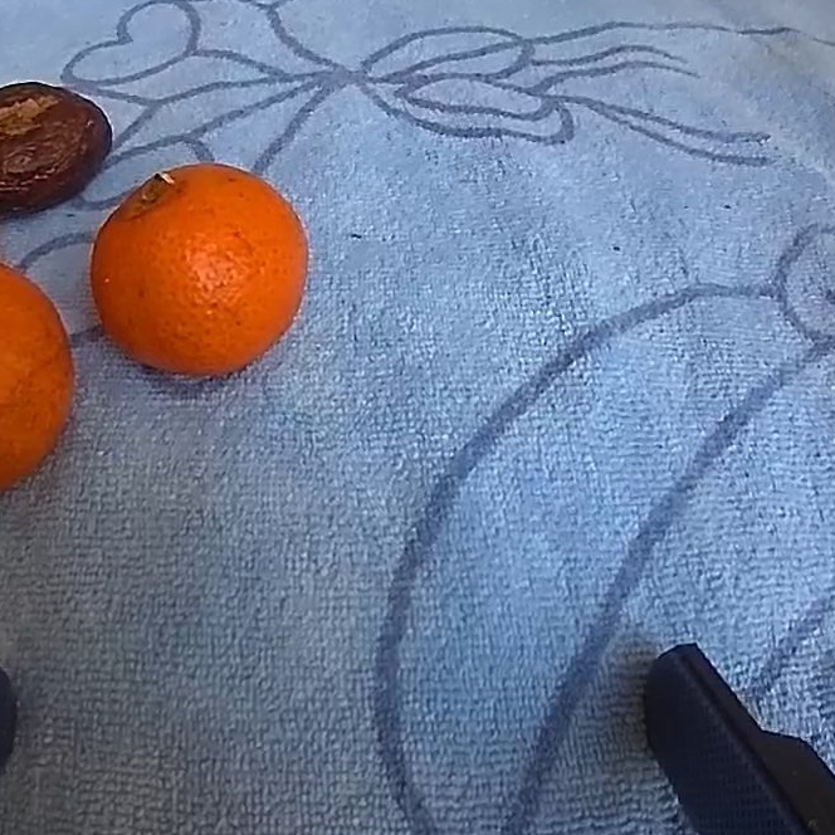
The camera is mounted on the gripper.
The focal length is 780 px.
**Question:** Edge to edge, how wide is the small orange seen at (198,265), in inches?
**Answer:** 1.5 inches

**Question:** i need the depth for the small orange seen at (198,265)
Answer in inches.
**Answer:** 4.7 inches

